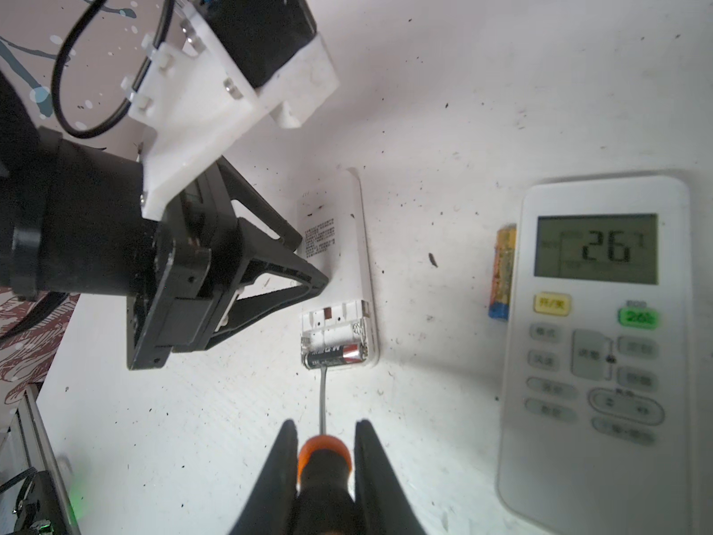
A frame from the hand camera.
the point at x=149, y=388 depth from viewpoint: 28.9 cm
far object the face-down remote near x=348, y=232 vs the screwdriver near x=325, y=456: The face-down remote
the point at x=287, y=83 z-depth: 10.7 cm
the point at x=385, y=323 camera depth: 18.5 cm
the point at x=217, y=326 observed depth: 13.7 cm
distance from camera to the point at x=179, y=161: 10.3 cm
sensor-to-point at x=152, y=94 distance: 9.9 cm
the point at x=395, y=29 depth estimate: 25.0 cm
